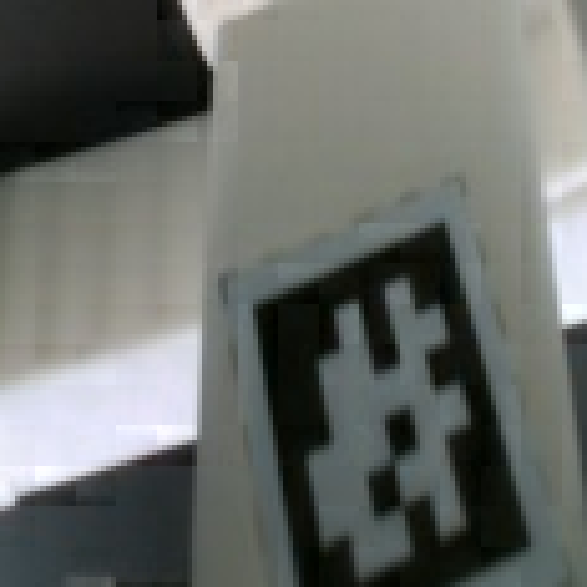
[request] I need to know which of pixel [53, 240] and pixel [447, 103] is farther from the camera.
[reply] pixel [53, 240]
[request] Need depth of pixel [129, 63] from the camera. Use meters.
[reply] 0.154
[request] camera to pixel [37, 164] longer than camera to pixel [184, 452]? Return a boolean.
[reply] false
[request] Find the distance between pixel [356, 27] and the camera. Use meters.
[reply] 0.080
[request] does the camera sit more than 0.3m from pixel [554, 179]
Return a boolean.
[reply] false
